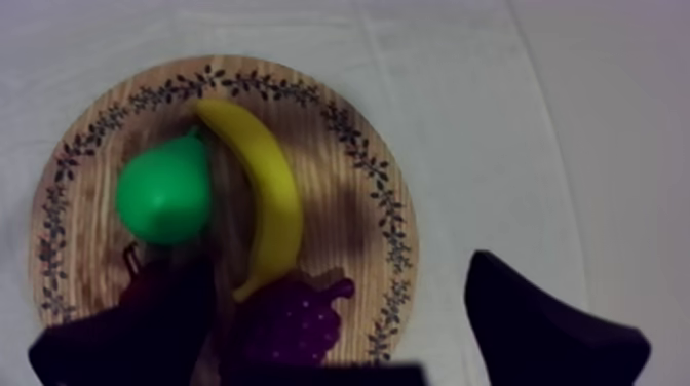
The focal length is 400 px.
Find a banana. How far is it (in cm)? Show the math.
Pixel: (265, 196)
Endpoints: (238, 104), (274, 280)
Size in pixels = sqrt((274 - 238)**2 + (280 - 104)**2) = 180 px
Actual size ~ 12.9 cm
Depth = focal length * actual size / size in pixels = 400 * 12.9 / 180 = 28.7 cm
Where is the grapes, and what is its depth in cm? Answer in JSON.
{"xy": [292, 322], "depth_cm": 24.9}
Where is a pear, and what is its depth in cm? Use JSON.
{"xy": [164, 196], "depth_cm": 21.7}
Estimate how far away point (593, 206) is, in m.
0.401
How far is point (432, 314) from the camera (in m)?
0.338
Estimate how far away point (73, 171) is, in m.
0.239
